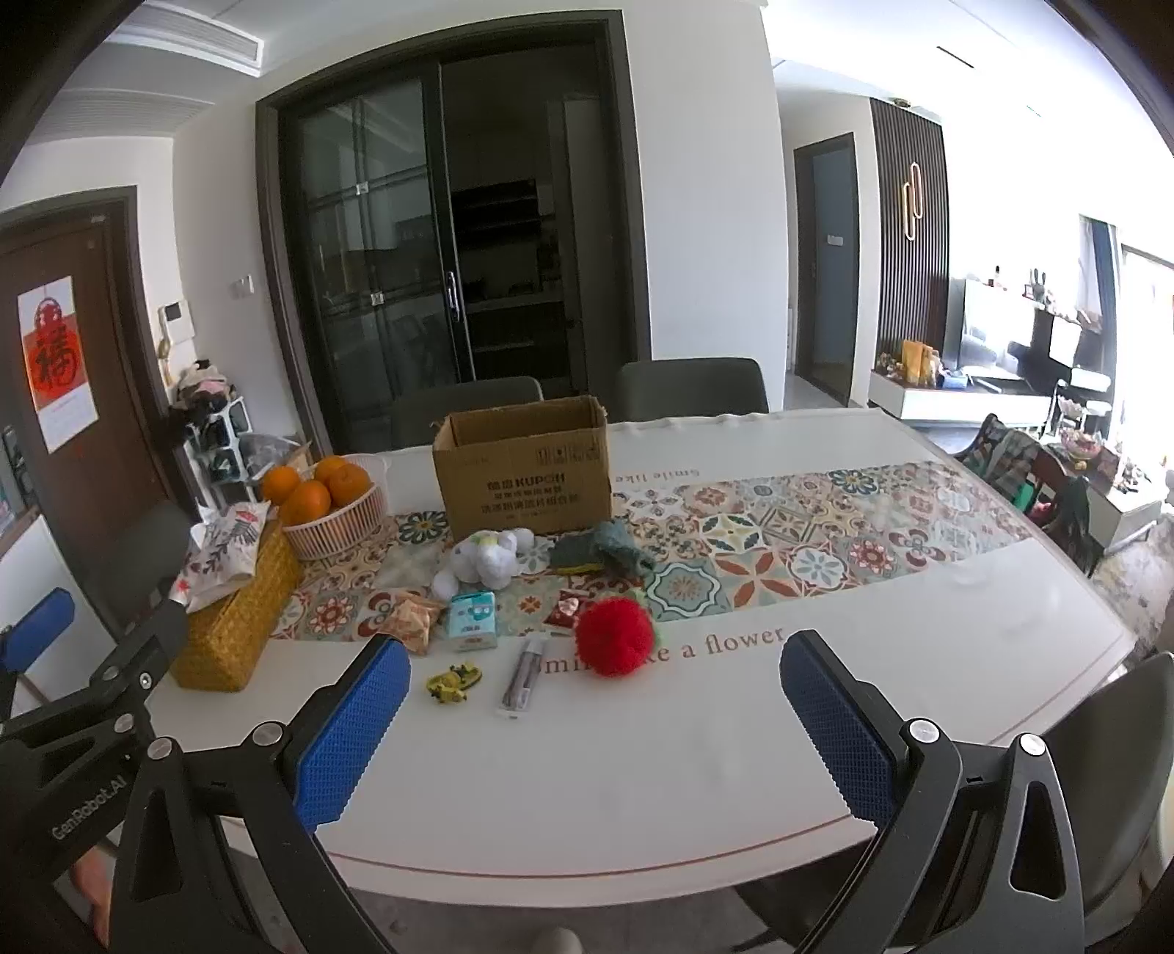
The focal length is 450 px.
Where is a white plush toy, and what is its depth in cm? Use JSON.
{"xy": [483, 558], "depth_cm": 51.5}
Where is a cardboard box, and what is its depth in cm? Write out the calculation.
Location: (519, 465)
Endpoints: (438, 480), (608, 459)
Size in the image = √((608 − 438)² + (480 − 459)²) = 171 px
True size ≈ 22.6 cm
Distance = focal length × true size ÷ size in the image = 450 × 22.6 ÷ 171 = 59.5 cm
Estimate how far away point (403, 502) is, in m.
0.76
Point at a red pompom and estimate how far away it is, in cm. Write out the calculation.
Location: (613, 630)
Endpoints: (576, 643), (654, 630)
Size in the image = √((654 − 576)² + (643 − 630)²) = 79 px
True size ≈ 7.7 cm
Distance = focal length × true size ÷ size in the image = 450 × 7.7 ÷ 79 = 43.9 cm
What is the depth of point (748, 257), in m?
1.51
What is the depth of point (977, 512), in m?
0.58
